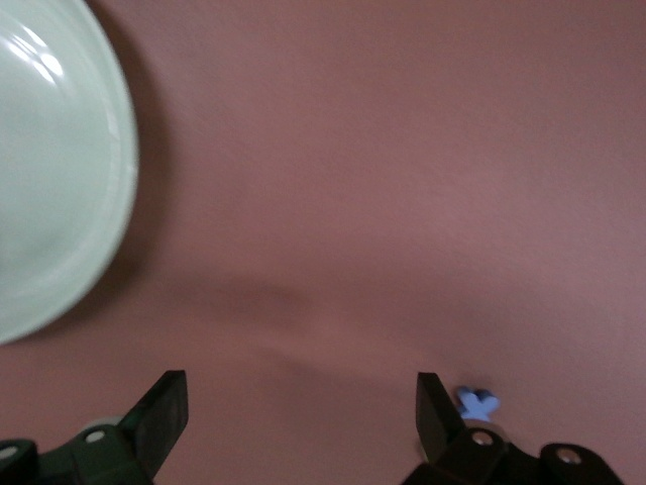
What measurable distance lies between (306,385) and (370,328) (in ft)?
0.166

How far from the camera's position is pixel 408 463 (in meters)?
0.242

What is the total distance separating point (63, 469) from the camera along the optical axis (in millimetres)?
100

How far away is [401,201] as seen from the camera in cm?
21.3

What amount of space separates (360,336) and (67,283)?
154mm

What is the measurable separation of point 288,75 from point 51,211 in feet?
0.454

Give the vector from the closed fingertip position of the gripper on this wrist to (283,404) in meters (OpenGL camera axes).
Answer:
(-0.015, -0.030, -0.065)

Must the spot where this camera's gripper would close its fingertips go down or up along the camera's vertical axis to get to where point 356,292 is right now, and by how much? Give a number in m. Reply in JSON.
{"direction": "up", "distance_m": 0.037}

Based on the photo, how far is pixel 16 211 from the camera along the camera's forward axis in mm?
196

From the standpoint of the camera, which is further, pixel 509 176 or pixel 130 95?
pixel 509 176

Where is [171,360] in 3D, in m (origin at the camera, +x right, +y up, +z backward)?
(-0.087, -0.064, -0.219)

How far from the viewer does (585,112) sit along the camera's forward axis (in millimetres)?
212

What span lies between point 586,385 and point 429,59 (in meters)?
0.217

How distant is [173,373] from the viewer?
14.5cm

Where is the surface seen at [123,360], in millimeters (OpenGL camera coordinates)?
(-113, -63, -217)

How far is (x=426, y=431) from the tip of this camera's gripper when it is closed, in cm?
5.4

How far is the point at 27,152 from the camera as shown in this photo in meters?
0.192

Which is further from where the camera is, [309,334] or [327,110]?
[309,334]

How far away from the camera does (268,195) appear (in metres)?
0.208

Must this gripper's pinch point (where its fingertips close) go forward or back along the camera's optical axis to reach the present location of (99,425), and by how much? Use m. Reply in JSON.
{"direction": "back", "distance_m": 0.055}

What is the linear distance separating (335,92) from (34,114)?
149mm

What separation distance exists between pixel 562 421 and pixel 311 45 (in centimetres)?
26.8

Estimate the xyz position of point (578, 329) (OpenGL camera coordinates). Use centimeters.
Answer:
(15.3, -5.0, -23.5)

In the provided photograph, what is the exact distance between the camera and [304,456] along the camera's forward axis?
236mm
